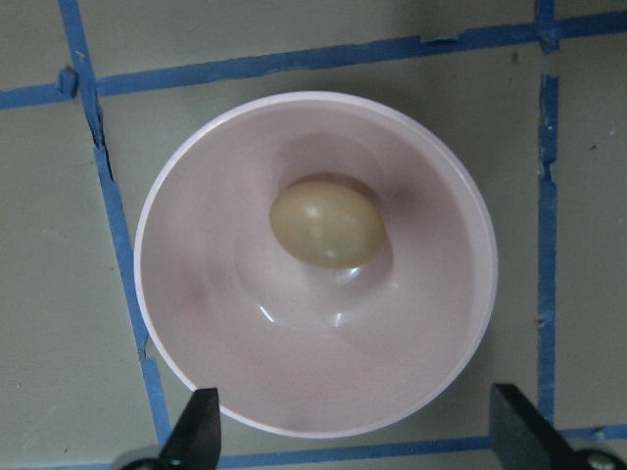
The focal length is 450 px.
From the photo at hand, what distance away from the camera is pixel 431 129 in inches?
8.81

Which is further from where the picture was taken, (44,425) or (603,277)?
(44,425)

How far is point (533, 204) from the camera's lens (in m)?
0.23

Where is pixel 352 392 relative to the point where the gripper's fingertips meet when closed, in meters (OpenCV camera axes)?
(0.005, 0.018, 0.060)

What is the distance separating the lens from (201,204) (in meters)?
0.22

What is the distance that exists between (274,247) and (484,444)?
169mm

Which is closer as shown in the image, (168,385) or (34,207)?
(34,207)

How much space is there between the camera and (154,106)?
22.7 cm

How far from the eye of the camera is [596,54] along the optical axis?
0.21m

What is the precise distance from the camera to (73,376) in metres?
0.26

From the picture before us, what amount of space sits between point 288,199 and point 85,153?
4.32 inches

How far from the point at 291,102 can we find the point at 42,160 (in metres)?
0.15

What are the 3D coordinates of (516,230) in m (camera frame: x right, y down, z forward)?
(0.102, -0.002, 0.233)

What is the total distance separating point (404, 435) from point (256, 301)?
4.69 inches

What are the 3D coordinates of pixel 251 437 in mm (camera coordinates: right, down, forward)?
(-39, 120, 268)

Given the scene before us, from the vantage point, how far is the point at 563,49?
21.2 centimetres

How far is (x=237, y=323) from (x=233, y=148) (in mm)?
93

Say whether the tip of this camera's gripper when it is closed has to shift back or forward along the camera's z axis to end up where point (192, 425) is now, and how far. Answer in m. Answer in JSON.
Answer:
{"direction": "back", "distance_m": 0.038}

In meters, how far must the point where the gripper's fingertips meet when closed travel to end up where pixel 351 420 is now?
0.06

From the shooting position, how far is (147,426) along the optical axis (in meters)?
0.27

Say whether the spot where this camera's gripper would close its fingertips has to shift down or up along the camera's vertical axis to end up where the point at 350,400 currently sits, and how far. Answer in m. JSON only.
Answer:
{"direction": "down", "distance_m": 0.021}

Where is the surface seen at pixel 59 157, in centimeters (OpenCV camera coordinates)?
(-13.4, -4.0, 23.4)

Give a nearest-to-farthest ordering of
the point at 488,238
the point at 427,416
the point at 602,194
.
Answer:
the point at 488,238 → the point at 602,194 → the point at 427,416

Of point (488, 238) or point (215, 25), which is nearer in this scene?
point (488, 238)

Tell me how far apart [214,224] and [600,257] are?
0.20m

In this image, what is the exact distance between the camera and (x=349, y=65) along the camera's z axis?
21.8 centimetres

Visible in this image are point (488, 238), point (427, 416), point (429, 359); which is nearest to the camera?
point (488, 238)
